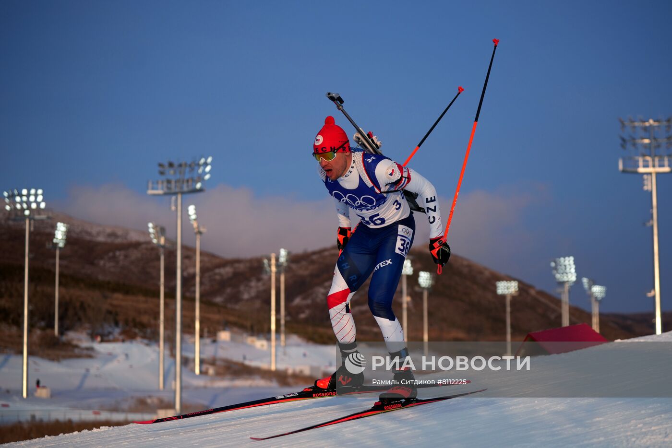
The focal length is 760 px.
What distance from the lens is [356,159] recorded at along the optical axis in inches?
294

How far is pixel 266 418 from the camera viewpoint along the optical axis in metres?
7.68

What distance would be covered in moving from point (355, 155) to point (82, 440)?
13.0ft

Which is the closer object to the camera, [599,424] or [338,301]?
[599,424]

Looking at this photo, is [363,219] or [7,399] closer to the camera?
[363,219]

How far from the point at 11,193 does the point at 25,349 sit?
11.3 metres

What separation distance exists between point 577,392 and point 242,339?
66.6m

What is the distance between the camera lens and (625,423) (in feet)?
17.5

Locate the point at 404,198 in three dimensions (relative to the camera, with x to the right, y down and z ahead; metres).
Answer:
(0.72, -0.27, 7.88)

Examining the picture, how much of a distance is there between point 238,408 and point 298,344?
7037 centimetres

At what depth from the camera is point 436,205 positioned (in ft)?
24.9

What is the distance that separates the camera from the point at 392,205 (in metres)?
7.66

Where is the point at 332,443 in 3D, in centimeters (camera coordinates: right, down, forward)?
(-3, 169, 581)

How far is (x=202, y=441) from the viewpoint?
256 inches

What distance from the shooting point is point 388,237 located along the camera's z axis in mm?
7621

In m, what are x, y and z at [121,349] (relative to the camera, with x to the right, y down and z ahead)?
(-16.82, 9.89, 59.34)

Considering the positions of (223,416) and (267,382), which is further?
(267,382)

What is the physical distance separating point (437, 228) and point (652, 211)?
103 ft

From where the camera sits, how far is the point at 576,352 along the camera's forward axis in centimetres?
1010

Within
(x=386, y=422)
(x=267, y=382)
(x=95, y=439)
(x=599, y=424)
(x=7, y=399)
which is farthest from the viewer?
(x=267, y=382)

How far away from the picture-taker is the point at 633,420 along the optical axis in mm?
5379

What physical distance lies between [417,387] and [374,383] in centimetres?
49

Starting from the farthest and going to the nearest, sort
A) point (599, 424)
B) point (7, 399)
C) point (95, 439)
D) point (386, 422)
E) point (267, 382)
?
point (267, 382) → point (7, 399) → point (95, 439) → point (386, 422) → point (599, 424)
